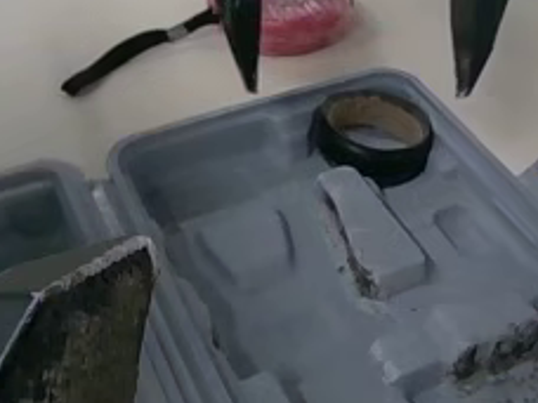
Could you estimate how far the black tape roll is from the camera in inches? 13.2 inches
Does the black tape roll measure less than 3 inches from side to side? yep
